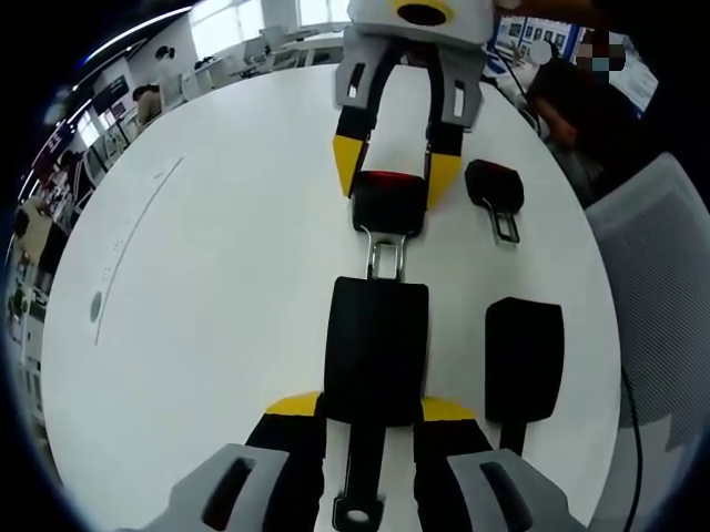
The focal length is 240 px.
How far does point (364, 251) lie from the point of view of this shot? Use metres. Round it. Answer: 0.17 m
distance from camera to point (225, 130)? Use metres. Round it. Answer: 0.26 m
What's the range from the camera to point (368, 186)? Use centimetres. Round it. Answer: 16 cm
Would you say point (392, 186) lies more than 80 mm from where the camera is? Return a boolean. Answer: True
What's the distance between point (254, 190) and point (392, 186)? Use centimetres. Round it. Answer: 13 cm
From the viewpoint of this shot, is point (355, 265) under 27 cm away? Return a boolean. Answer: True
